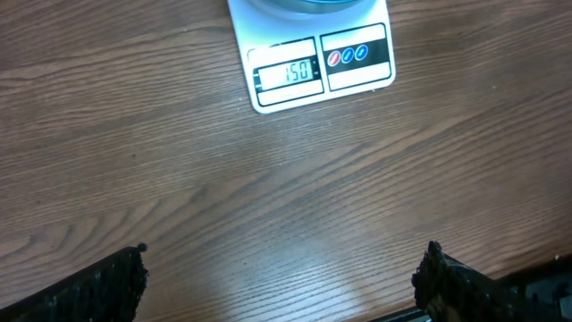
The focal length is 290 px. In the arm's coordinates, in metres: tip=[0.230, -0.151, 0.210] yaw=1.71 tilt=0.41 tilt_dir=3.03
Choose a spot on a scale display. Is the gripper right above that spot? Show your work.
Scale display: pixel (290, 72)
Going straight down, the gripper lands at: (263, 179)
Offset right in the image ≈ 0.027 m
Offset up in the image ≈ 0.110 m
Image right, in the arm's axes = (cos(yaw), sin(yaw)) = (cos(1.71), sin(1.71)) = (-0.139, 0.990)
Image up, in the arm's axes = (-sin(yaw), cos(yaw)) = (-0.990, -0.139)
Move = offset right × image right + offset up × image up = 0.027 × (-0.139, 0.990) + 0.110 × (-0.990, -0.139) = (-0.113, 0.011) m
New position = tip + move = (0.230, -0.151) + (-0.113, 0.011) = (0.117, -0.140) m
Length of the move = √((-0.113)² + 0.011²) = 0.114 m
Lined up (within 0.02 m)? 0.114 ≥ 0.02, so no
